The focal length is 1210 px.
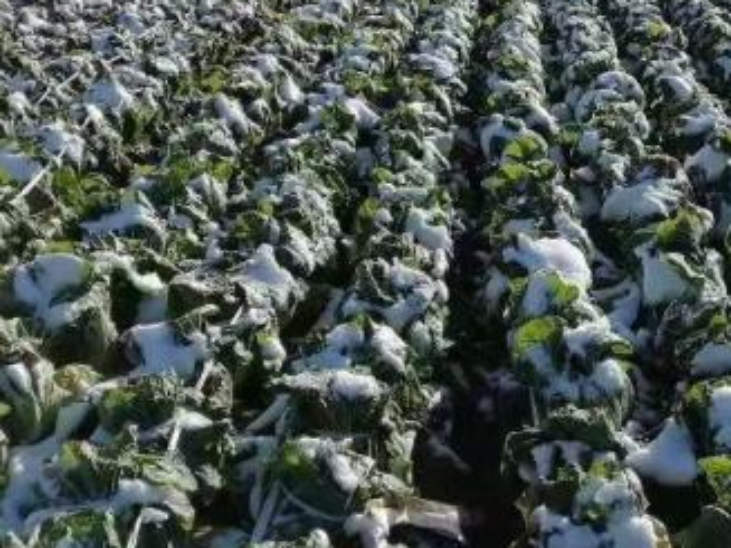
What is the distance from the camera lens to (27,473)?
17.3ft

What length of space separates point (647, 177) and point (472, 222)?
54.8 inches

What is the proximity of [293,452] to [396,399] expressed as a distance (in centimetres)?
89

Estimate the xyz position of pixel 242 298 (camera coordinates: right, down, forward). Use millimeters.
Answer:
(-631, 122, 6641)

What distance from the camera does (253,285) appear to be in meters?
6.72

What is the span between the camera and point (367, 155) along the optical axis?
942 cm

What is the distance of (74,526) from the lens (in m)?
4.52

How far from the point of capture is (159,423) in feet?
17.6

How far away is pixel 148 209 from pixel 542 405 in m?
3.39

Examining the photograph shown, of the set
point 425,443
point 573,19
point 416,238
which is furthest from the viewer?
point 573,19

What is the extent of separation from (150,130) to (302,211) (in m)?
3.88

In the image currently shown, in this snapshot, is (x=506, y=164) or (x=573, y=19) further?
(x=573, y=19)

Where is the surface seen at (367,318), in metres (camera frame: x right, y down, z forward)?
(0.02, 0.21, 6.01)

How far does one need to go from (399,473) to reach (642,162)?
3.79m

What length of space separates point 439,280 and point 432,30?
308 inches

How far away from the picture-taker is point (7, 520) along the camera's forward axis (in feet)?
16.7

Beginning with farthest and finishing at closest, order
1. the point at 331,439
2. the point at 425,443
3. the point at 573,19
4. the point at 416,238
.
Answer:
1. the point at 573,19
2. the point at 416,238
3. the point at 425,443
4. the point at 331,439

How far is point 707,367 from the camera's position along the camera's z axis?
17.5 feet

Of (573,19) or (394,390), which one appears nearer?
(394,390)

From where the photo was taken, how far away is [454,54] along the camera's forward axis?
519 inches

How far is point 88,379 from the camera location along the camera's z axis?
20.9 ft

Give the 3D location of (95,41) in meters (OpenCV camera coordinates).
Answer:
(-2.95, -2.60, 13.98)
